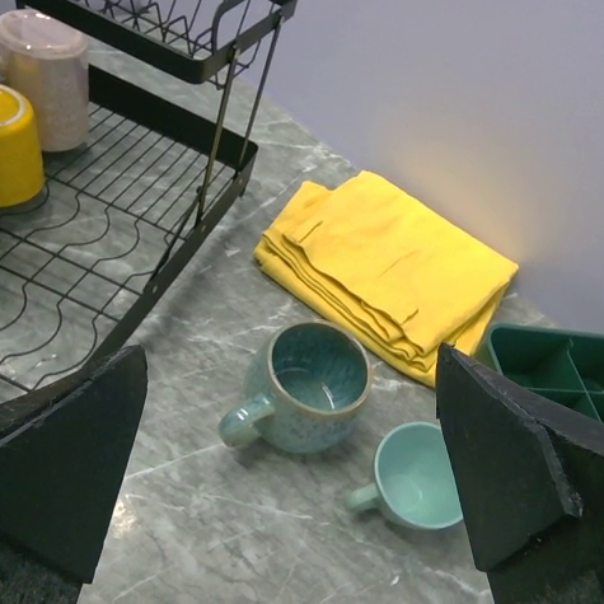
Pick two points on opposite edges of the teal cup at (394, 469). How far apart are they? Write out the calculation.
Actual size ~ 7.3 cm
Opposite edges: (387, 435), (408, 527)
Size in pixels = sqrt((408 - 387)**2 + (527 - 435)**2) = 94 px
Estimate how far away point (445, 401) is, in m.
0.137
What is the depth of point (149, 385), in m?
0.449
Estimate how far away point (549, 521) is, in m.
0.077
